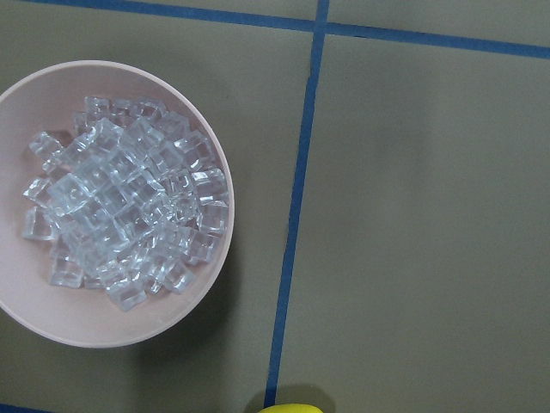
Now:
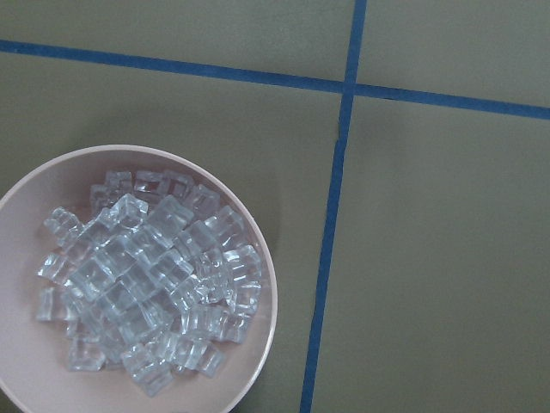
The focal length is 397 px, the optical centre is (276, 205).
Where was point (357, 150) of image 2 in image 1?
[328, 86]
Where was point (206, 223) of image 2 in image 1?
[176, 144]
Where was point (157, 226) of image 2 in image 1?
[131, 148]
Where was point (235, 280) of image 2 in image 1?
[202, 199]
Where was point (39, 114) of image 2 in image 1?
[33, 56]
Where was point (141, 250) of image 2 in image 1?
[116, 171]
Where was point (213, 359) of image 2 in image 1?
[184, 278]
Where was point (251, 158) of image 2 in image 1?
[226, 95]
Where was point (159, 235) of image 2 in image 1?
[133, 156]
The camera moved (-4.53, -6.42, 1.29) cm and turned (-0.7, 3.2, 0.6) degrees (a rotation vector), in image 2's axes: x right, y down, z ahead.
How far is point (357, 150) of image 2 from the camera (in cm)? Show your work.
In image 1: (328, 86)
Lens distortion: small
Without the rotation = (328, 86) rotated by (0.7, -3.2, -0.6) degrees = (304, 81)
Disparity in y = 81 - 150 = -69 px
Pixels from centre = 81 - 205 = -124 px
Depth = (focal length · move down - pixels from centre · move ahead) / disparity = (397 · (-6.42) - (-124) · 1.29) / (-69) = (-2548.74 - (-159.96)) / (-69) = -2388.78 / (-69) = 34.6 cm
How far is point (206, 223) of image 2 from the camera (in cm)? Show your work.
In image 1: (176, 144)
Lens distortion: small
Without the rotation = (176, 144) rotated by (0.7, -3.2, -0.6) degrees = (151, 139)
Disparity in y = 139 - 223 = -84 px
Pixels from centre = 139 - 205 = -66 px
Depth = (focal length · move down - pixels from centre · move ahead) / disparity = (397 · (-6.42) - (-66) · 1.29) / (-84) = (-2548.74 - (-85.14)) / (-84) = -2463.6 / (-84) = 29.3 cm
